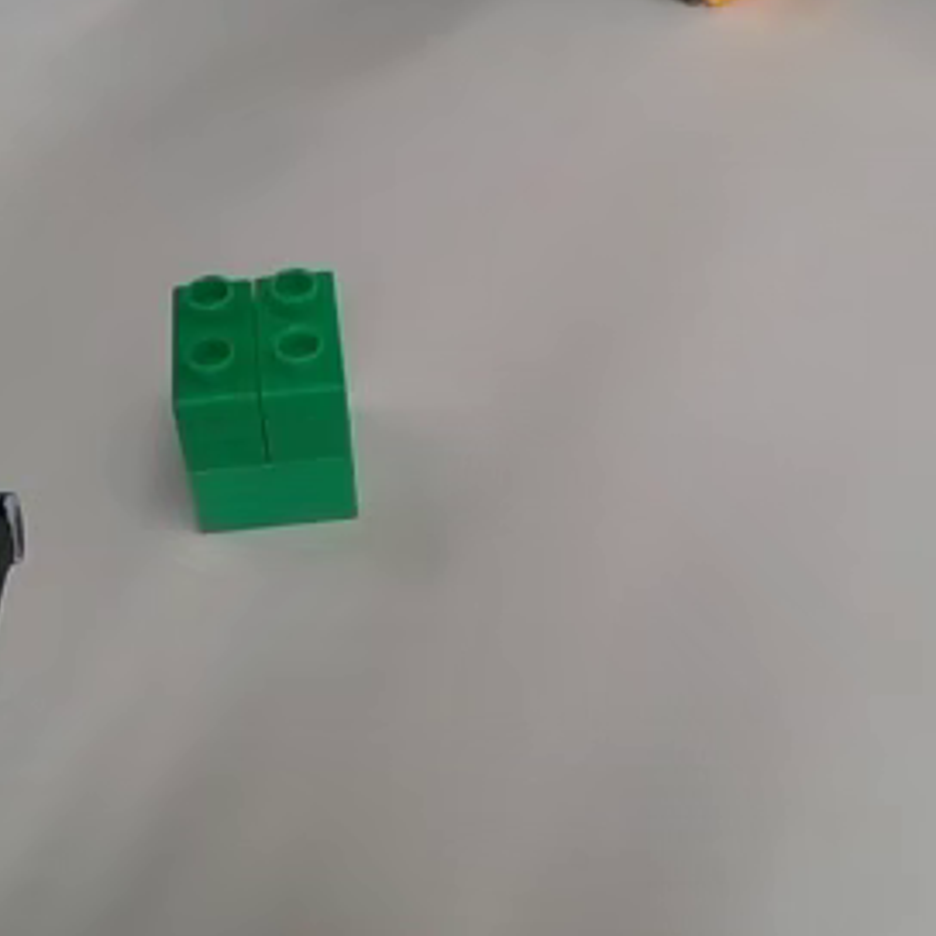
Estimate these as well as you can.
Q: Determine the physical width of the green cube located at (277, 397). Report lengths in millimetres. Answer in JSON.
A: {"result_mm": 29}
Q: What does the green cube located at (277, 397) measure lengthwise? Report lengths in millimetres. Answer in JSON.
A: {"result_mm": 45}
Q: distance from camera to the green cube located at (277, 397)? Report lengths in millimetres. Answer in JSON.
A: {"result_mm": 229}
